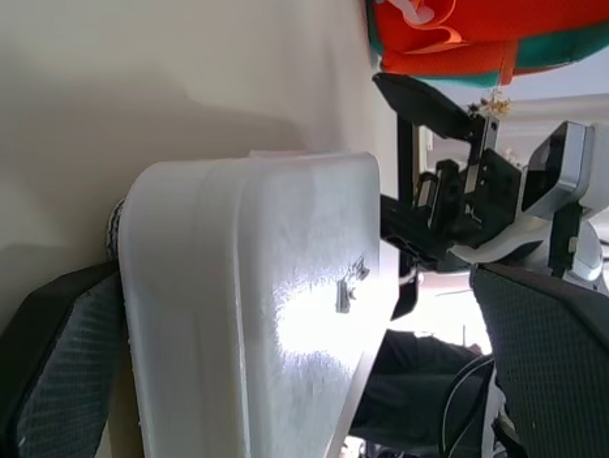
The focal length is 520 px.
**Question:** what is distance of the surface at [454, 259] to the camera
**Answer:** Around 298 mm.

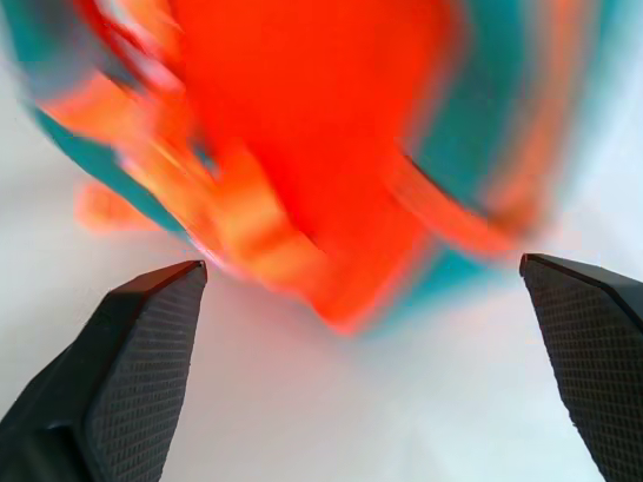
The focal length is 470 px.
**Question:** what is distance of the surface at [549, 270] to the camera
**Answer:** Around 92 mm.

